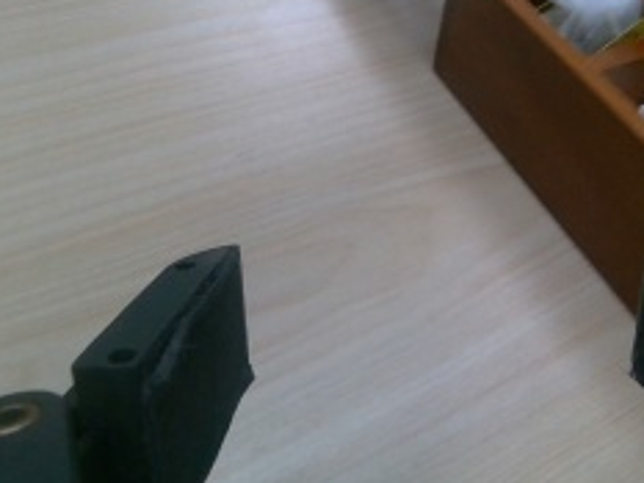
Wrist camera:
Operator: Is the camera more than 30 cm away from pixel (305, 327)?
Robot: No
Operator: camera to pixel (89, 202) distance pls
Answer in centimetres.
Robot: Approximately 19.9 cm.
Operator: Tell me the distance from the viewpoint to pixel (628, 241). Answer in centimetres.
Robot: I'd say 16.7 cm.
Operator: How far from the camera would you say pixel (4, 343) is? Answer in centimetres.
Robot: Pixel (4, 343) sits about 17.1 cm away.
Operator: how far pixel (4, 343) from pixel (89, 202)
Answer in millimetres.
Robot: Around 50 mm, point to point.
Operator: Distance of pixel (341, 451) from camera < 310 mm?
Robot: Yes
